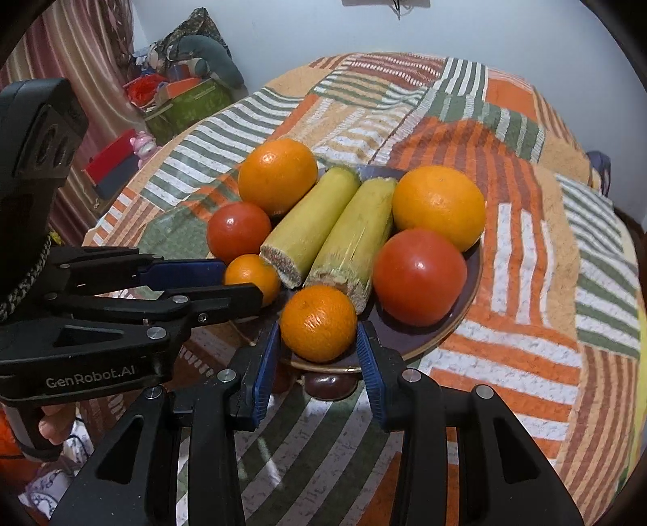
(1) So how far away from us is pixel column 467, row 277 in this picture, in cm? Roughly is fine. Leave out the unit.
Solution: 13
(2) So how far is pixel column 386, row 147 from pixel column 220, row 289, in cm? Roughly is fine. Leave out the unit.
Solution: 23
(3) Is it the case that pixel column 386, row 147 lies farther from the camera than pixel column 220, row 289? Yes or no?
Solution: yes
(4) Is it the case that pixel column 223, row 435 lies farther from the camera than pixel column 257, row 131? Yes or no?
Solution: no
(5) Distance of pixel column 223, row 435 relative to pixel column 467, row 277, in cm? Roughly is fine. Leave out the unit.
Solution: 14
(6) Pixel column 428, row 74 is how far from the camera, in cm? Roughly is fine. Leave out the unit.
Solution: 35
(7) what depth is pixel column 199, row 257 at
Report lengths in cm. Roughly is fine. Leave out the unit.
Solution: 20
